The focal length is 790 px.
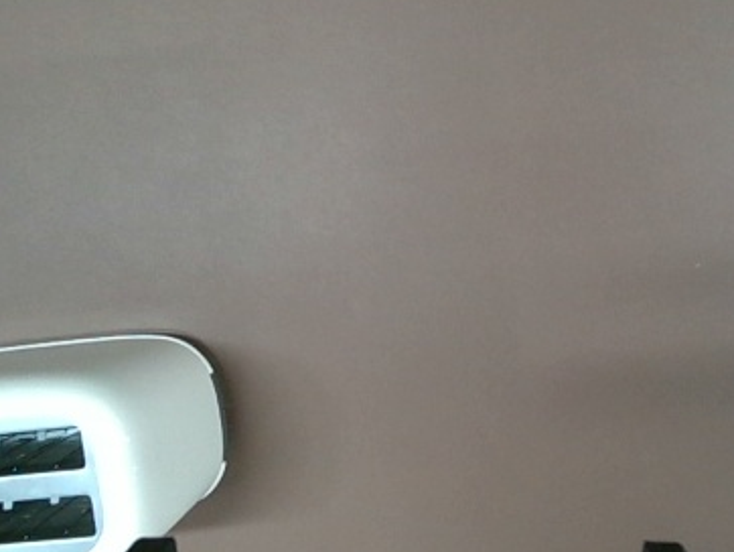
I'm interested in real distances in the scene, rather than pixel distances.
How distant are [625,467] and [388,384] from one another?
197 millimetres

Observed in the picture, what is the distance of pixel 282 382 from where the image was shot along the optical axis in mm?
627

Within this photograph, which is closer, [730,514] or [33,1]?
[730,514]

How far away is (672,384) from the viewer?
1.920 feet

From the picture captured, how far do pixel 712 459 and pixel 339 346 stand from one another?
305 millimetres

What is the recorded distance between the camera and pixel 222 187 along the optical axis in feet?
2.037

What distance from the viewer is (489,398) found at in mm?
605

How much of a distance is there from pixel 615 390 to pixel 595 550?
0.131 m

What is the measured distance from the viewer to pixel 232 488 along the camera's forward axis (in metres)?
0.639

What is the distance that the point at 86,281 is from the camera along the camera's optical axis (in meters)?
0.641

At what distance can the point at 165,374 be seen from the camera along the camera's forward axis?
1.842 feet

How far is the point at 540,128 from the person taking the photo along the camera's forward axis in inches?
23.01

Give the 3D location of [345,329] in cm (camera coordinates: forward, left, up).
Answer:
(61.7, 1.5, -4.2)

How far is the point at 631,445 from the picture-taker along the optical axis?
1.946ft

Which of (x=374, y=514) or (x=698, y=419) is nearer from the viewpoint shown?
(x=698, y=419)

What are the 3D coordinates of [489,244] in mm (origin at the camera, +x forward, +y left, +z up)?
(596, -94, 24)

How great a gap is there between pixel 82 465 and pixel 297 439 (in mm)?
177

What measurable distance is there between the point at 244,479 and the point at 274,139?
269 millimetres

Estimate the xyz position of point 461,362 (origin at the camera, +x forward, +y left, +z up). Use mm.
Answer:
(606, -74, -67)

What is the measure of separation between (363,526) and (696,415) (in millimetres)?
277
